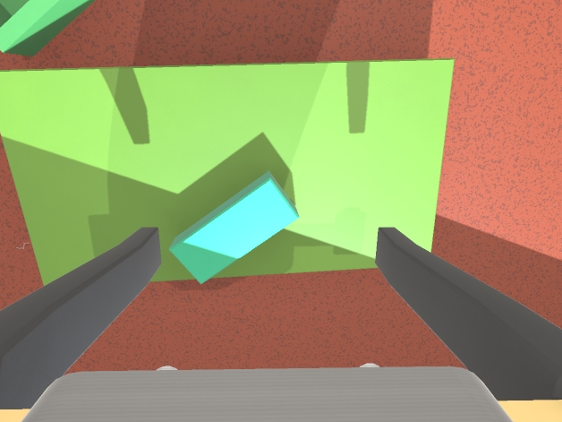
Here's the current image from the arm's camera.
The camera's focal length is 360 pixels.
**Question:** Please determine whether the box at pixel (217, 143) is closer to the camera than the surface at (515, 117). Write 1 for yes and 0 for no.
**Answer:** 1

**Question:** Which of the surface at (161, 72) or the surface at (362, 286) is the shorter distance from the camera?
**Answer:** The surface at (161, 72)

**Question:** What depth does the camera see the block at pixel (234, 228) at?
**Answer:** 181 mm

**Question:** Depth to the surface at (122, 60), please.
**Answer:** 195 mm

